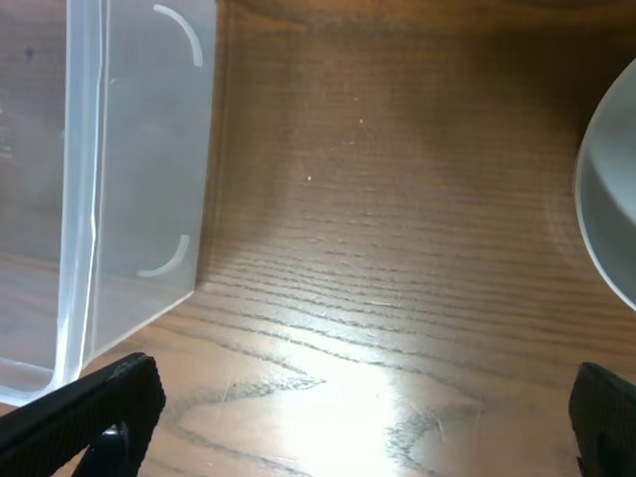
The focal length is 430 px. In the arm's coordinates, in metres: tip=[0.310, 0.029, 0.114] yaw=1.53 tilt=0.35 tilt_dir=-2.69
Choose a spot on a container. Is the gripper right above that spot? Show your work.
Container: pixel (76, 77)
Going straight down, the gripper lands at: (402, 275)
Error right in the image ≈ -0.105 m
Error up in the image ≈ 0.082 m
Image right, in the arm's axes = (cos(yaw), sin(yaw)) = (cos(1.53), sin(1.53)) = (0.041, 0.999)
Image up, in the arm's axes = (-sin(yaw), cos(yaw)) = (-0.999, 0.041)
Move = error right × image right + error up × image up = -0.105 × (0.041, 0.999) + 0.082 × (-0.999, 0.041) = (-0.086, -0.102) m
Goal = tip + move = (0.310, 0.029) + (-0.086, -0.102) = (0.224, -0.073) m
Length of the move = √((-0.086)² + (-0.102)²) = 0.133 m
Lined up (within 0.02 m)? 0.133 ≥ 0.02, so no
